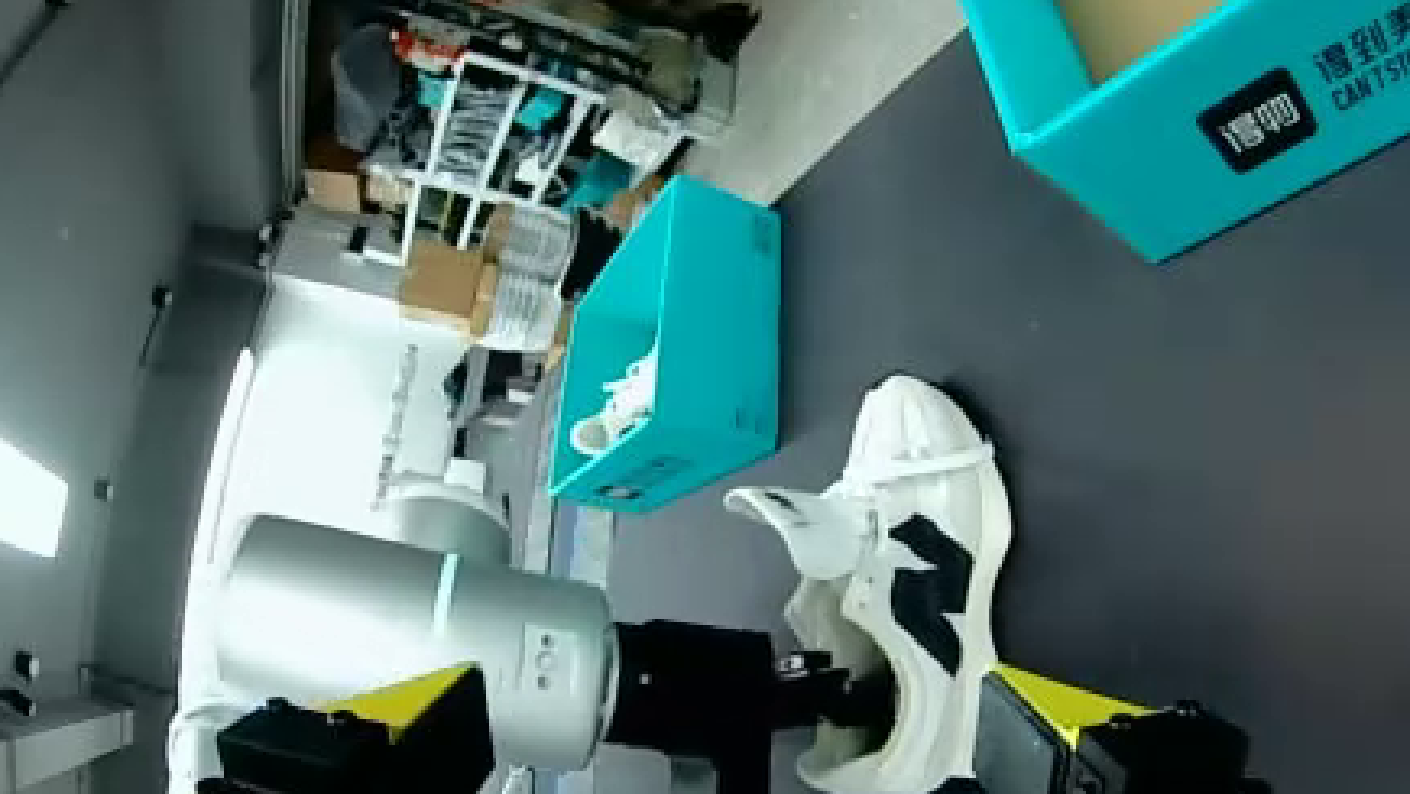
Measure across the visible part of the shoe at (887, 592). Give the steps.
True size ≈ 14.1 cm
Endpoints: (788, 619), (1004, 561)
Apparent size = sqrt((1004 - 788)^2 + (619 - 561)^2) = 224 px
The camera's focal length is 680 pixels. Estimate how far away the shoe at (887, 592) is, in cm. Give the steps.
Depth = focal length * true size / apparent size = 680 * 14.1 / 224 = 42.8 cm
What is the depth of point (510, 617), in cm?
27.0
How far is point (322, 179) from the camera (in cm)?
409.3
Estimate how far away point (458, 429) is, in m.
4.518
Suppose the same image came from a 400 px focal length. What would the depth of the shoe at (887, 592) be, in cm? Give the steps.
Depth = focal length * true size / apparent size = 400 * 14.1 / 224 = 25.2 cm
